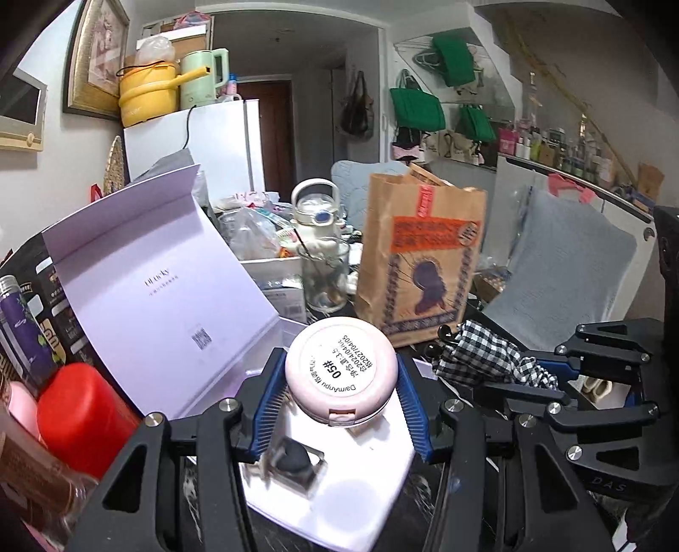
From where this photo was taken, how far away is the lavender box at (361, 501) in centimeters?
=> 19.4 cm
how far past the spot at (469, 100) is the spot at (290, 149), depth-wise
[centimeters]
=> 162.1 cm
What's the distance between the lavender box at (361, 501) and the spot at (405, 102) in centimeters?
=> 201.8 cm
